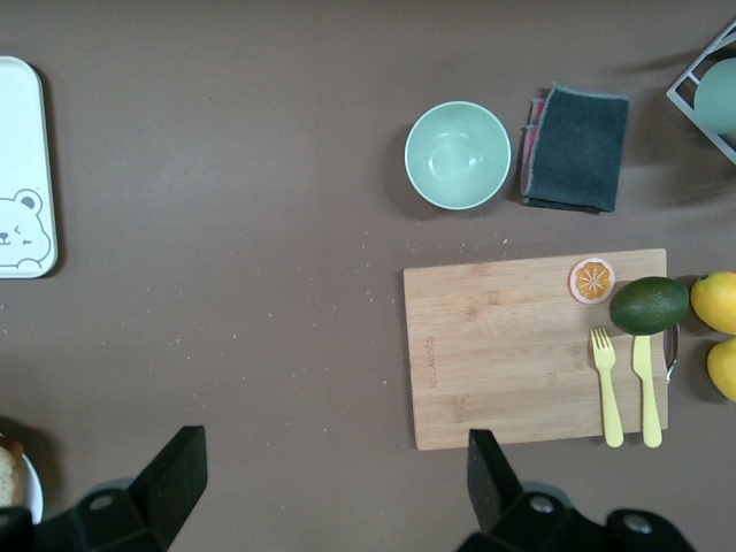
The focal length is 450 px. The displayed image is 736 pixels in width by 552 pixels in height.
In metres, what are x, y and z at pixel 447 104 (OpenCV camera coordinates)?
(0.086, -0.194, 0.494)

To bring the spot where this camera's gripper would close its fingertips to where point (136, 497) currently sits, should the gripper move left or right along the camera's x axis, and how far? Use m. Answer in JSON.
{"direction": "left", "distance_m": 0.049}

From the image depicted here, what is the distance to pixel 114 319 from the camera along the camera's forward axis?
577 millimetres

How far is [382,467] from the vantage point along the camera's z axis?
59.2cm

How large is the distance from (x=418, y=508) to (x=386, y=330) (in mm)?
249

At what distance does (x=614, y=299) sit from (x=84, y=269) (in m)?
0.665

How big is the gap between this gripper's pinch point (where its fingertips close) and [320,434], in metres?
0.454

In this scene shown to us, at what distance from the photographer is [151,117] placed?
0.550m

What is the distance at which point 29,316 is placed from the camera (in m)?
0.578

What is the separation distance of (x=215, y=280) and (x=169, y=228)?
3.44 inches

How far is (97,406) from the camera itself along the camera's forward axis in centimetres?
59.0

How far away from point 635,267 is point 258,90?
20.30 inches

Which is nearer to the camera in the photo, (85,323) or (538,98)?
(538,98)

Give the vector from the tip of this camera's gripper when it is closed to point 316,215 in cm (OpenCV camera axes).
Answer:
(-5.7, -13.8, 39.7)

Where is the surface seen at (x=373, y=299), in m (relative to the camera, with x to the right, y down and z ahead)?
(0.003, 0.028, 0.569)

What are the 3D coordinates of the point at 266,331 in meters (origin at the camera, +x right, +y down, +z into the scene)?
(-0.135, 0.070, 0.576)

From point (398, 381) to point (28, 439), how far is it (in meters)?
0.506

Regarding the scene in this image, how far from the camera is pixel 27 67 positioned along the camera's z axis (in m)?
0.531

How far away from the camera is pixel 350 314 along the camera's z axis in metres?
0.572

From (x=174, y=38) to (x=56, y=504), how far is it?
63.6 cm

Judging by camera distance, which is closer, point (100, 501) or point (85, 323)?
point (100, 501)

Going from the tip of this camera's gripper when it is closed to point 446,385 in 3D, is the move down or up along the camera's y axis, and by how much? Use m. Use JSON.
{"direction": "down", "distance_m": 0.078}

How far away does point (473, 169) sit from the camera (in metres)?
0.534

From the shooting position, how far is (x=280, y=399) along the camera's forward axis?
585 mm
